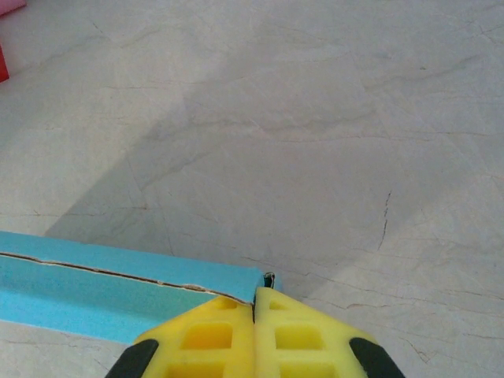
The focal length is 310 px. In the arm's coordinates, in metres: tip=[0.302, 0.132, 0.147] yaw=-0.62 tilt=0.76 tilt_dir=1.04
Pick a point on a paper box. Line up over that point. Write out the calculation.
Paper box: pixel (119, 276)
Going straight down, the gripper lands at: (270, 293)
Gap right in the picture: about -0.044 m
Gap up in the picture: about 0.010 m
Picture right, in the arm's axes = (cos(yaw), sin(yaw)) = (cos(-0.62), sin(-0.62)) = (0.814, -0.581)
Picture up, in the arm's axes = (-sin(yaw), cos(yaw)) = (0.581, 0.814)
Move = gap right * picture right + gap up * picture up = -0.044 * (0.814, -0.581) + 0.010 * (0.581, 0.814) = (-0.030, 0.034) m
Target = tip + move = (0.302, 0.132) + (-0.030, 0.034) = (0.272, 0.166) m
Length of the move = sqrt((-0.030)^2 + 0.034^2) = 0.045 m
Lined up to begin with (within 0.02 m)? 0.045 >= 0.02, so no
